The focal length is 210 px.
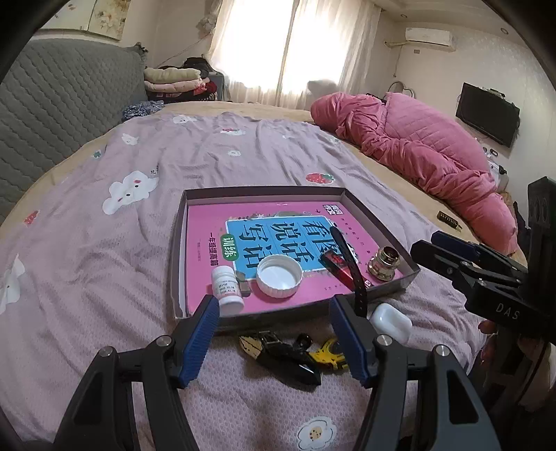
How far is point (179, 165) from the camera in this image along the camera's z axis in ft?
1.456

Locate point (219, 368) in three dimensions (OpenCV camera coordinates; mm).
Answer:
(-51, 113, 164)

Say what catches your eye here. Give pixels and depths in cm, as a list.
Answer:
- shallow box (264,191): 35.9 cm
- pill bottle (228,286): 19.4 cm

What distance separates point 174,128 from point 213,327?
0.782 metres

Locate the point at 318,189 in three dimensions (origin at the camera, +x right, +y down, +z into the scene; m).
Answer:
(0.080, -0.101, 0.389)

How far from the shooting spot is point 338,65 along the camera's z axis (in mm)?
2147

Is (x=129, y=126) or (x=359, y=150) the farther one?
(x=359, y=150)

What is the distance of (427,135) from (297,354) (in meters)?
1.054

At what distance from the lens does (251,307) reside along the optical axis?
211 mm

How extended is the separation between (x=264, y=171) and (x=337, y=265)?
0.304 metres

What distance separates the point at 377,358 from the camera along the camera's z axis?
0.068m

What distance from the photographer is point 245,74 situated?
2.064 metres

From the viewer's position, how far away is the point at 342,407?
14.5cm

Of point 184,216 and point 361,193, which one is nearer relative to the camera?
point 184,216

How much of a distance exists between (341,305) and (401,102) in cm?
118.3

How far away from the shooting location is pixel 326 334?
210 mm

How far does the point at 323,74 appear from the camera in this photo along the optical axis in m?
2.226

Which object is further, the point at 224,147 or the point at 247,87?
the point at 247,87
